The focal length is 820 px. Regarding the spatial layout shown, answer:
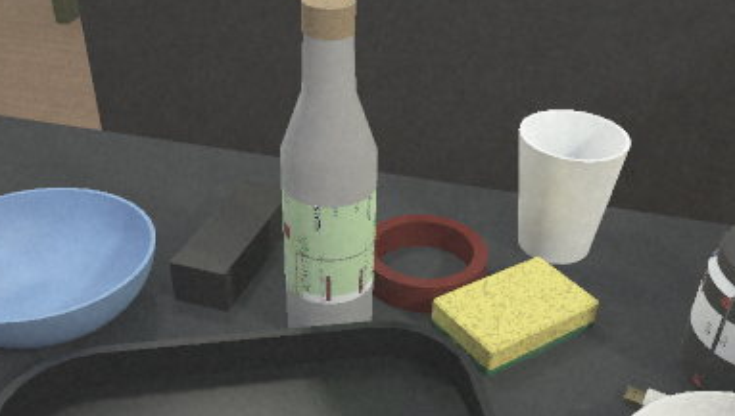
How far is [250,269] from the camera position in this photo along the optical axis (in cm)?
62.0

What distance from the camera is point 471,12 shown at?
898 millimetres

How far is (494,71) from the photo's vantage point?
3.037 feet

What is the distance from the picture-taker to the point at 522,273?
1.969 ft

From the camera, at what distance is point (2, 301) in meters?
0.59

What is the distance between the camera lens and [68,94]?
2.37 metres

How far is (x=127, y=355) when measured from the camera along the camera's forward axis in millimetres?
518
